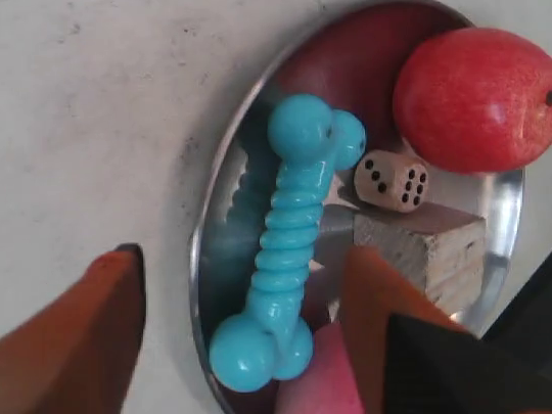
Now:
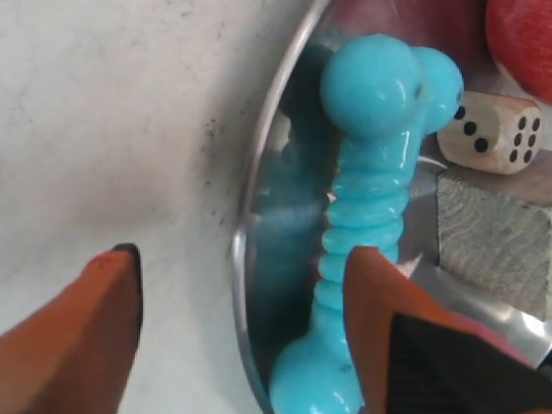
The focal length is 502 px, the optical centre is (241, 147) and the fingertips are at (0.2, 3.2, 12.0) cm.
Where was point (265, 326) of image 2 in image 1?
[211, 304]
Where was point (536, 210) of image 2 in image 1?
[417, 236]
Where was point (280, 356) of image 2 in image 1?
[220, 326]
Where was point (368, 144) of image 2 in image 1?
[296, 167]
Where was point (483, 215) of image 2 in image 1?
[383, 242]
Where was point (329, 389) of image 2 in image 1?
[254, 348]
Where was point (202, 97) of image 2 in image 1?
[186, 121]
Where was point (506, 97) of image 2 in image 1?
[402, 155]
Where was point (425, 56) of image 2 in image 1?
[340, 114]
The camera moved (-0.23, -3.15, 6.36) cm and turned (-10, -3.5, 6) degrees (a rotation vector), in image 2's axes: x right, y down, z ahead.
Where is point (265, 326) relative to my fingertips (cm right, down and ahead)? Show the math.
Same point in image 1: (211, 304)
Lens distortion: small
With the camera's turn undone = (211, 304) rotated by (10, 3.5, -6) degrees = (254, 213)
Shift in y = 213 - 326 = -113 px
Pixels from centre = 213 - 147 = 66 px
Depth = (focal length * move down - pixels from centre * move ahead) / shift = (502 * (-3.15) - 66 * 6.36) / (-113) = (-1581.3 - 419.76) / (-113) = -2001.06 / (-113) = 17.7 cm
Right of the camera = (x - centre x) * depth / focal length = (265 - 241) * 17.7 / 502 = 0.8 cm
Down from the camera = (y - centre y) * depth / focal length = (326 - 147) * 17.7 / 502 = 6.3 cm
Offset = (right, down, depth) - fingertips = (0.8, 6.3, 17.7) - (0.2, 3.2, 12.0) = (0.6, 3.1, 5.7) cm
Is that point where the fingertips would close? no
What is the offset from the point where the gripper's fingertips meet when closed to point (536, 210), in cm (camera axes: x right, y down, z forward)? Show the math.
Same point in image 1: (417, 236)
Lens distortion: small
With the camera's turn undone = (417, 236) rotated by (10, 3.5, -6) degrees = (454, 128)
Shift in x = 454 - 536 = -82 px
Pixels from centre = 454 - 241 = 213 px
Depth = (focal length * move right - pixels from centre * move ahead) / shift = (502 * (-0.23) - 213 * 6.36) / (-82) = (-115.46 - 1354.68) / (-82) = -1470.14 / (-82) = 17.9 cm
Right of the camera ~ 10.4 cm
Down from the camera ~ 2.2 cm
Offset = (right, down, depth) - fingertips = (10.4, 2.2, 17.9) - (0.2, 3.2, 12.0) = (10.2, -1.0, 5.9) cm
Is that point where the fingertips would close? no
